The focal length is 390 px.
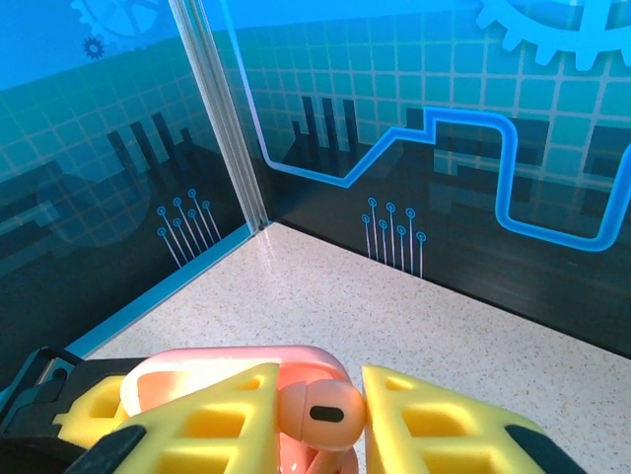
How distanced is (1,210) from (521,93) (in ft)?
2.380

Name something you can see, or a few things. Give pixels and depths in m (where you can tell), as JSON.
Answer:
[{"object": "case", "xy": [232, 370]}, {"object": "coral earbud", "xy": [322, 415], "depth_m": 0.082}, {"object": "metal post", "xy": [222, 109], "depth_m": 0.774}]

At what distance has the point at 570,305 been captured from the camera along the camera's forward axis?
1.656 feet

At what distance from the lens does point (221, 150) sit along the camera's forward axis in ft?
2.684

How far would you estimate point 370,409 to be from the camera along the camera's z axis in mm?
76

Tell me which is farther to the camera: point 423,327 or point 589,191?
point 423,327

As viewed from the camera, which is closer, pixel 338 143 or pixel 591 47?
pixel 591 47

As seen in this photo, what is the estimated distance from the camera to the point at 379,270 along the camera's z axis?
0.701m

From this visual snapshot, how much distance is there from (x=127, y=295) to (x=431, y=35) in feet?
2.280

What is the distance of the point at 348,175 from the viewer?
660mm

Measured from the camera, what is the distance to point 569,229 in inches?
17.84

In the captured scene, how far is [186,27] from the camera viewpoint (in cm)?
68.2

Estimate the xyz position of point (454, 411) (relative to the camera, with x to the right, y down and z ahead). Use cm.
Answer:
(2.5, 3.1, 7.0)

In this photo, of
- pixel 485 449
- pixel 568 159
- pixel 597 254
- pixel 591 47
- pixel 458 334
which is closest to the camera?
pixel 485 449

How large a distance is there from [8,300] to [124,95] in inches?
15.23

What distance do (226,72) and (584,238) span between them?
25.58 inches

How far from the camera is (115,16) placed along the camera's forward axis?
613mm

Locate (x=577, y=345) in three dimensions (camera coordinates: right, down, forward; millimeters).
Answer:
(349, 139, 512)
